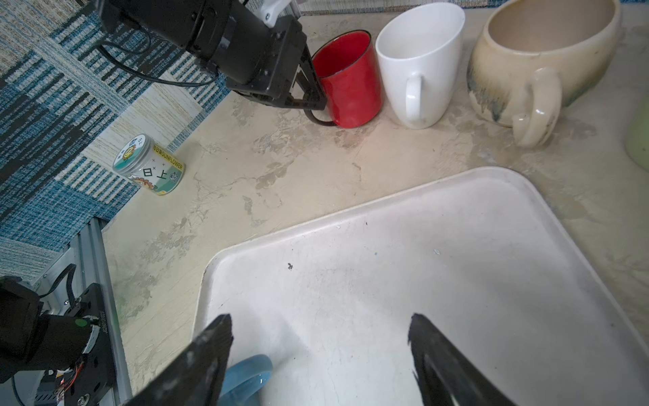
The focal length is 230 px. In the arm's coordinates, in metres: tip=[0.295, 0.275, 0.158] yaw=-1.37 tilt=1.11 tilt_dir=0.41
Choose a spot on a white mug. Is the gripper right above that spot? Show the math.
White mug: pixel (417, 70)
Where the gripper would land: (379, 348)
Error right in the image ≈ 0.085 m
Error up in the image ≈ 0.204 m
Image right, in the arm's axes = (cos(yaw), sin(yaw)) = (cos(-1.37), sin(-1.37)) = (0.199, -0.980)
Image up, in the arm's axes = (-sin(yaw), cos(yaw)) = (0.980, 0.199)
Move = error right × image right + error up × image up = 0.085 × (0.199, -0.980) + 0.204 × (0.980, 0.199) = (0.217, -0.043) m
New position = tip + move = (0.295, 0.275) + (0.217, -0.043) = (0.512, 0.232) m
Distance to move = √(0.217² + (-0.043)²) = 0.221 m
Lined up (within 0.02 m)? 0.221 ≥ 0.02, so no
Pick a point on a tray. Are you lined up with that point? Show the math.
Tray: pixel (438, 246)
Where the gripper would land: (379, 348)
Error right in the image ≈ 0.070 m
Error up in the image ≈ 0.077 m
Image right, in the arm's axes = (cos(yaw), sin(yaw)) = (cos(-1.37), sin(-1.37)) = (0.199, -0.980)
Image up, in the arm's axes = (-sin(yaw), cos(yaw)) = (0.980, 0.199)
Move = error right × image right + error up × image up = 0.070 × (0.199, -0.980) + 0.077 × (0.980, 0.199) = (0.089, -0.053) m
New position = tip + move = (0.295, 0.275) + (0.089, -0.053) = (0.384, 0.222) m
Distance to move = √(0.089² + (-0.053)²) = 0.104 m
Lined up (within 0.02 m)? 0.104 ≥ 0.02, so no
